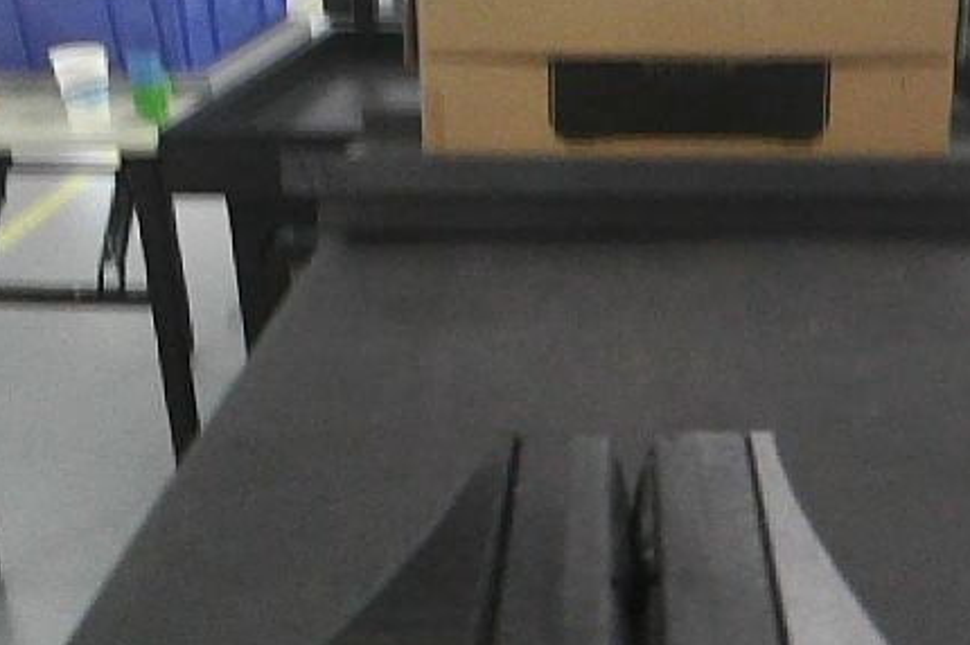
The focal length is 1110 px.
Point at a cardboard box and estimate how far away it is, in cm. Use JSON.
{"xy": [754, 30], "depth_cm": 93.0}
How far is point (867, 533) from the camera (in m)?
0.603
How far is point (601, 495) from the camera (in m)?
0.095
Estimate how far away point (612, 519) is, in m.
0.092
